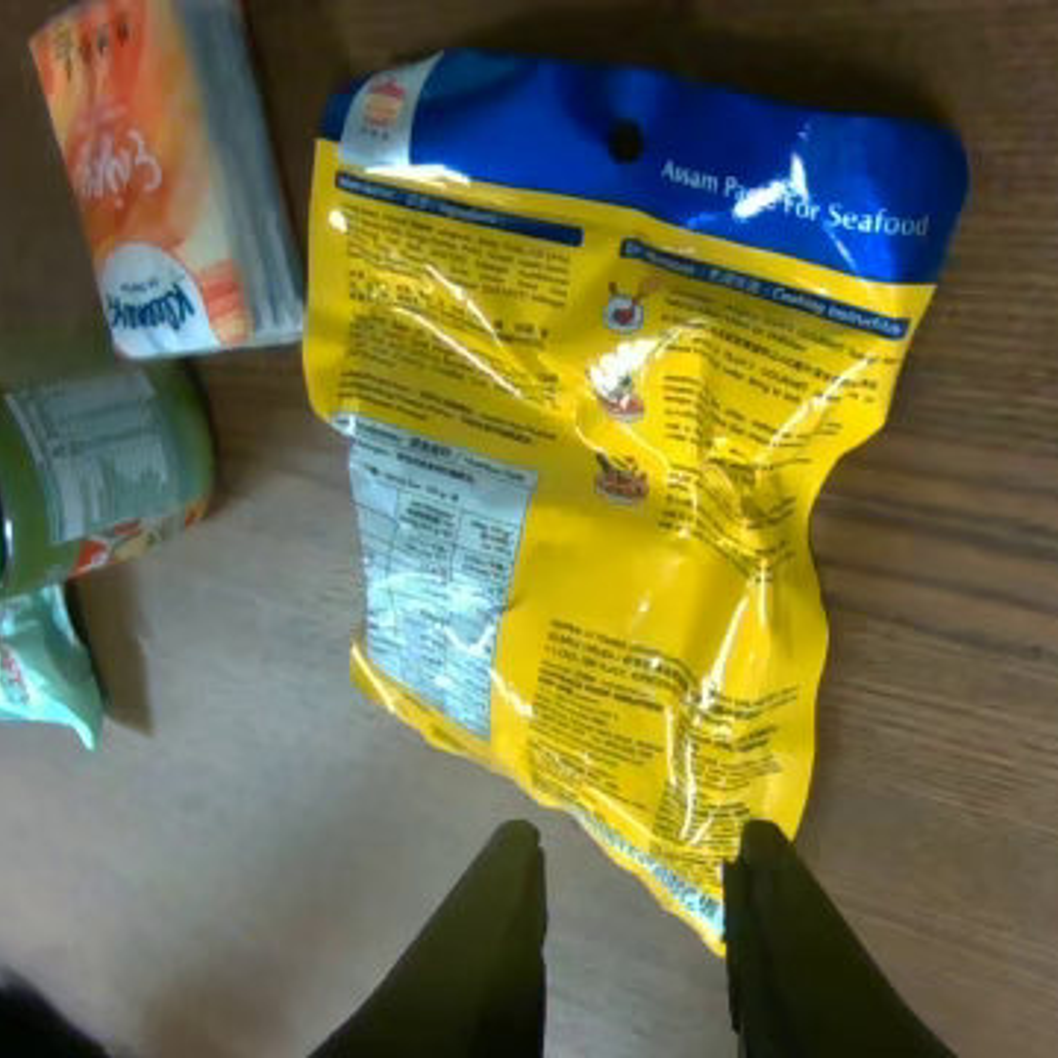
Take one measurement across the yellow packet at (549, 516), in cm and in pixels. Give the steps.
True size ~ 14.8 cm
Edges: (484, 764), (665, 76)
Size in pixels = sqrt((665 - 484)**2 + (764 - 76)**2) = 711 px
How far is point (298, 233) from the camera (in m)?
0.223
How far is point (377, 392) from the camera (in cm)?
20.0
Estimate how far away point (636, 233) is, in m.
0.169
